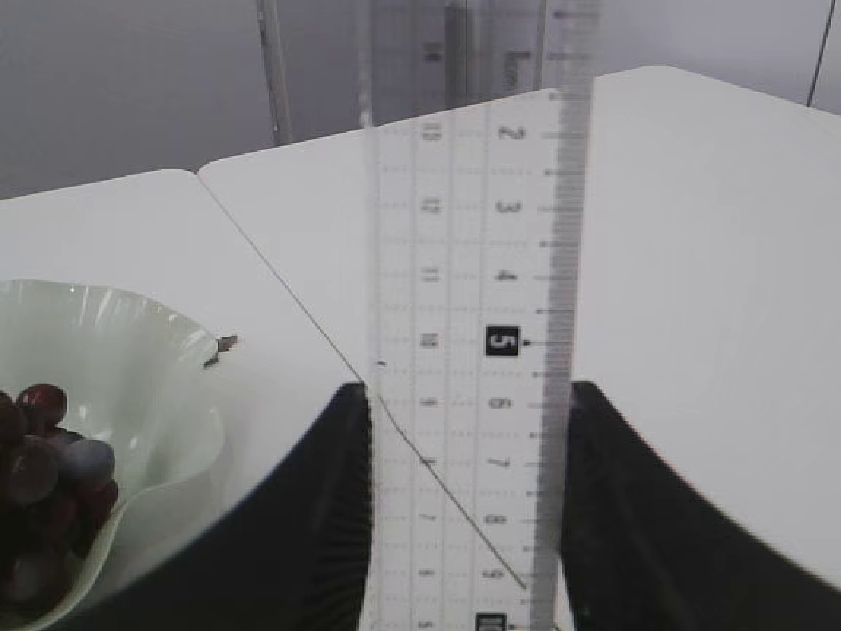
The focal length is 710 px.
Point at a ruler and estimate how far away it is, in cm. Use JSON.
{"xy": [478, 25], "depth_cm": 8.9}
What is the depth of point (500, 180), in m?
0.094
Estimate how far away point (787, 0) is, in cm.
82.6
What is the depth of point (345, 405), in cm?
10.7
